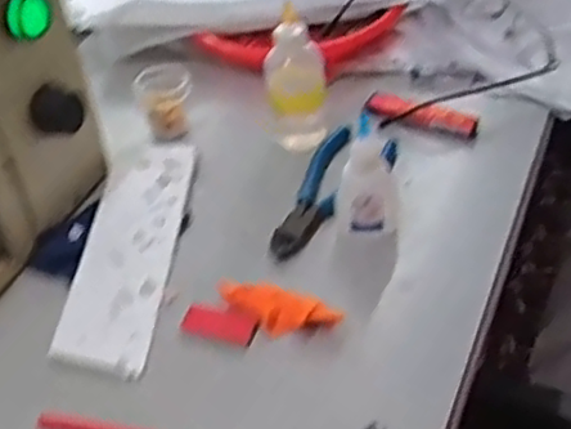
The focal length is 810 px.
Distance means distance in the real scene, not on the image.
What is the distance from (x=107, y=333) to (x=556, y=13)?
1.670ft

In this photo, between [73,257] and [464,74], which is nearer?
[73,257]

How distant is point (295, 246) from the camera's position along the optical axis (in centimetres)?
48.6

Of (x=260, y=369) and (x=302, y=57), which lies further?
(x=302, y=57)

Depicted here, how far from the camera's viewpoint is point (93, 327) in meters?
0.455

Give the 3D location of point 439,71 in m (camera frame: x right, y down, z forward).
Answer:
(0.115, -0.107, 0.607)

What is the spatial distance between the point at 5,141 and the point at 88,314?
0.111 metres

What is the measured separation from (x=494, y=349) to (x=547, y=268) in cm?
11.3

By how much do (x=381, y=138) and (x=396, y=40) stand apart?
0.106m

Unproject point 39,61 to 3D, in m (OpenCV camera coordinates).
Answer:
(-0.144, -0.089, 0.463)

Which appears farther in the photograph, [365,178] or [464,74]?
[464,74]

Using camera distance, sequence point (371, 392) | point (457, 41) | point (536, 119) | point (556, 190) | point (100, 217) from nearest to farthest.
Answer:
1. point (371, 392)
2. point (100, 217)
3. point (536, 119)
4. point (457, 41)
5. point (556, 190)

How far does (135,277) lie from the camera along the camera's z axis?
18.94 inches

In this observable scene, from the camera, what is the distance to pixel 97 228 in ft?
1.693

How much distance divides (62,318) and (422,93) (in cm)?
31.7

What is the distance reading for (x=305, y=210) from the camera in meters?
0.510

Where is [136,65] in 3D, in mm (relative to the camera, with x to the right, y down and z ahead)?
(-124, -124, 664)

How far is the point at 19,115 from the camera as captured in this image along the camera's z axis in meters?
0.467

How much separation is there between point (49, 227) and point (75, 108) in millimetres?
83

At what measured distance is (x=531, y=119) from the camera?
0.579 metres

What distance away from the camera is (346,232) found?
0.491 metres

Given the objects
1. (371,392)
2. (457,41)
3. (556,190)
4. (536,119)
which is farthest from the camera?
(556,190)

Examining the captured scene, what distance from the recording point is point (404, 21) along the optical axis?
0.645 m
